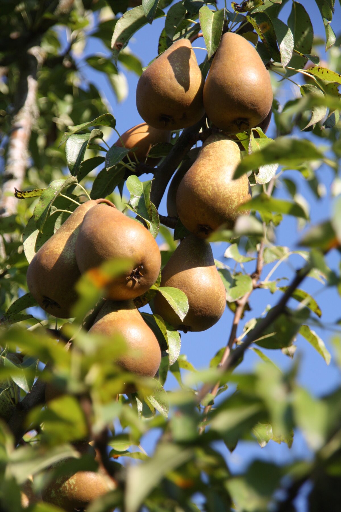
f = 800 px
- Verify: the sunlit pear seen at (58, 267) has smaller depth from the camera than the green leaf seen at (280, 155). (Y/N)
- N.
- Quick one: the spot at (200, 313) or the spot at (177, 409), which is farther out from the camera? Answer in a sentence.
- I think the spot at (200, 313).
- Depth of the dark brown branch seen at (259, 328) from the viewer? Give it in meters. Tell me briefly.
- 0.53 meters or so.
